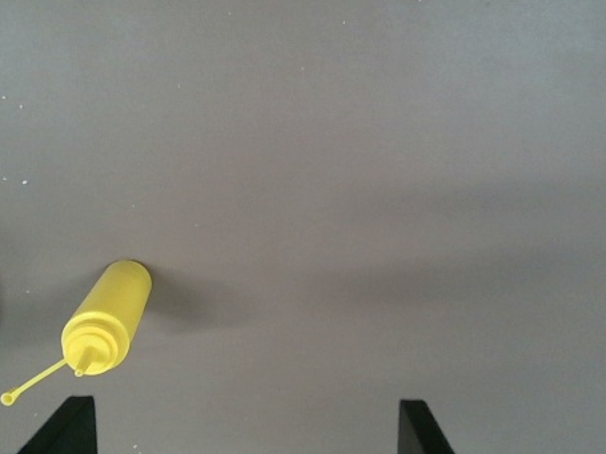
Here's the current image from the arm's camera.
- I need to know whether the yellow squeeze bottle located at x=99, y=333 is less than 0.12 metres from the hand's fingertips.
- No.
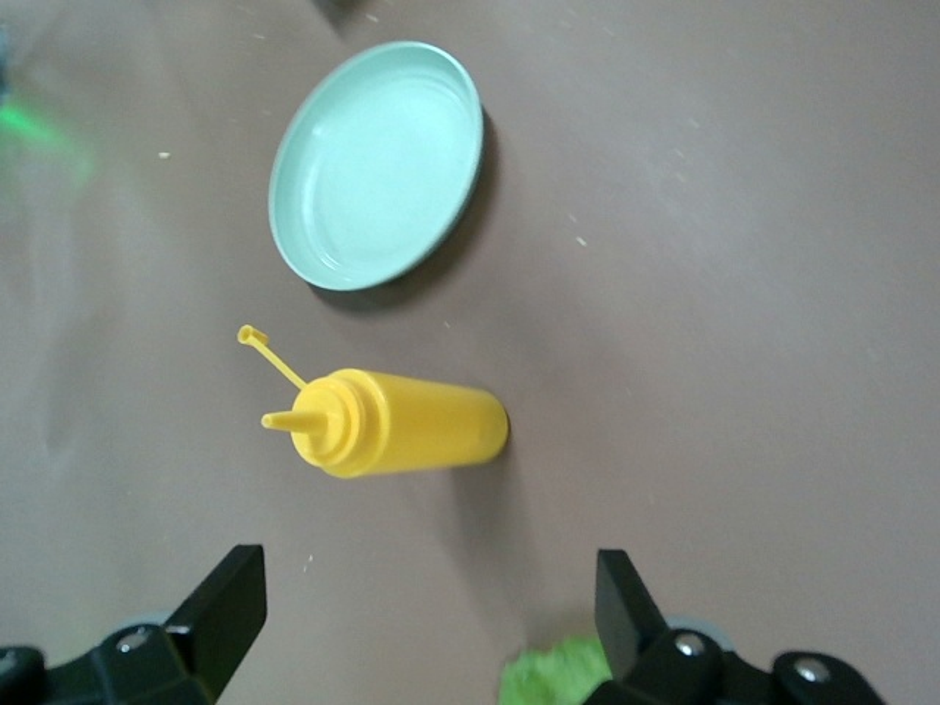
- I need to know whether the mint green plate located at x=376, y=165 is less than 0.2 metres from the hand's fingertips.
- No.
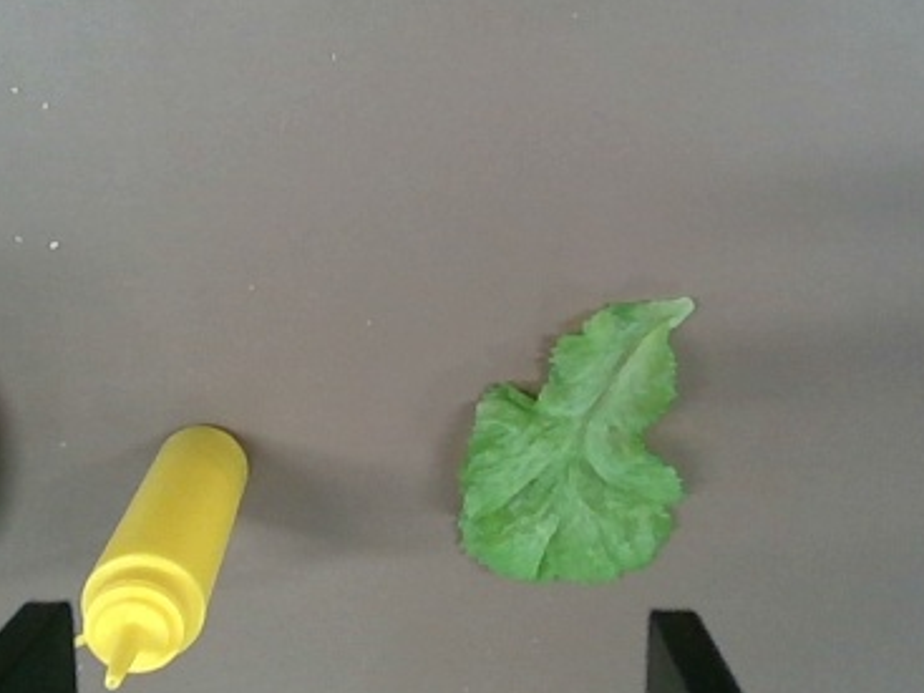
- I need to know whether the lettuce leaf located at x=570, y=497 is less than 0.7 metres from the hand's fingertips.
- Yes.
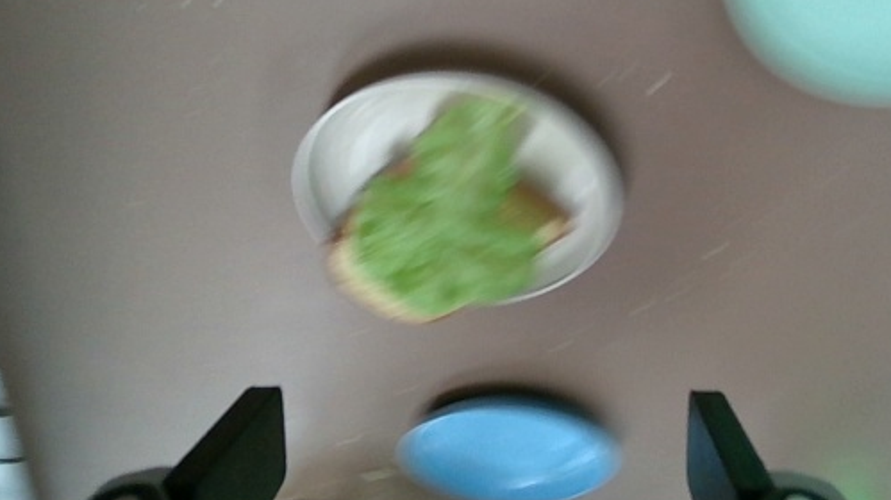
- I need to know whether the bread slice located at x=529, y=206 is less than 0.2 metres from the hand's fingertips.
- No.
